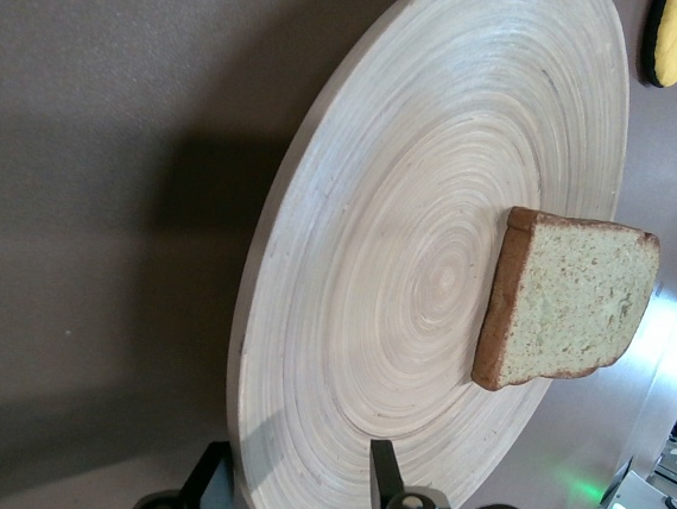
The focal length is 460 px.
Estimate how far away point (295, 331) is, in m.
0.166
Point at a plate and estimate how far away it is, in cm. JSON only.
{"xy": [398, 299], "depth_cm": 22.3}
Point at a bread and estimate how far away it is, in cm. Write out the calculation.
Location: (568, 313)
Endpoints: (550, 377), (588, 220)
Size in pixels = sqrt((588 - 550)^2 + (377 - 220)^2) = 162 px
True size ≈ 10.7 cm
Distance = focal length * true size / size in pixels = 460 * 10.7 / 162 = 30.4 cm
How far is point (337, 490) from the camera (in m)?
0.215
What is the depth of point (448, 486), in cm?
29.8
